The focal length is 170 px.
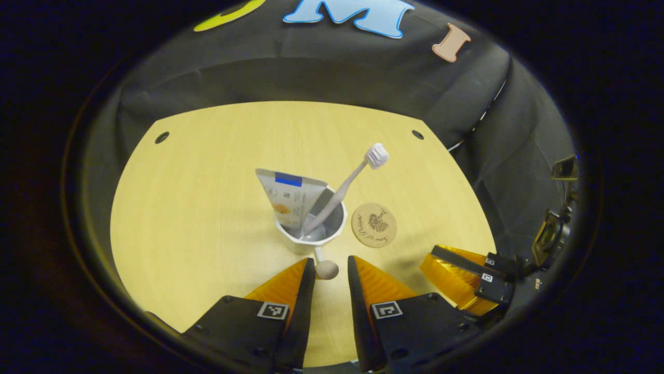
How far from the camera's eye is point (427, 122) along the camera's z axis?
0.636m

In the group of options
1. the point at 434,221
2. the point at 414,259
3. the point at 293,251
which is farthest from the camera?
the point at 434,221

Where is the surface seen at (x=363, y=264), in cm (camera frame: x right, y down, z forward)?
(2.8, 7.3, 13.1)

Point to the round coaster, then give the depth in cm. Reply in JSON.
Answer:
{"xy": [374, 224], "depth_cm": 28.6}

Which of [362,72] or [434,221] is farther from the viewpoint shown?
[362,72]

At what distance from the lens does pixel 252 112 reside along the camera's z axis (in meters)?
0.403

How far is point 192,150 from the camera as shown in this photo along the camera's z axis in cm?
27.7

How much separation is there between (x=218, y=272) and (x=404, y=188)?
0.410 m

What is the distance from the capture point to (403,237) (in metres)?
0.284

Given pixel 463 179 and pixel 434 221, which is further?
pixel 463 179

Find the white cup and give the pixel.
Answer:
(310, 228)

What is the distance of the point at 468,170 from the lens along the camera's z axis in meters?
0.597

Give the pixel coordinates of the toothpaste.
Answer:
[290,195]

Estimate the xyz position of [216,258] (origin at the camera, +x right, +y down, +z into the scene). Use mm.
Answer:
(-172, 116, 185)

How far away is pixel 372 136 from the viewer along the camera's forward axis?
452 millimetres

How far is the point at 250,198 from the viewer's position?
0.258 metres

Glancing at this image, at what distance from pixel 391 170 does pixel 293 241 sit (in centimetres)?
31.9

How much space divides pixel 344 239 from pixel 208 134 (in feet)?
1.398

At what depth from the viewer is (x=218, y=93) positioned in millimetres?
365

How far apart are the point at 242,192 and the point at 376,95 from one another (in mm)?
573

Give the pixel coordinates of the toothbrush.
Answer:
(339, 195)

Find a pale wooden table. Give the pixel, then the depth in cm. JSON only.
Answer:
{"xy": [207, 218], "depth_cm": 21.5}
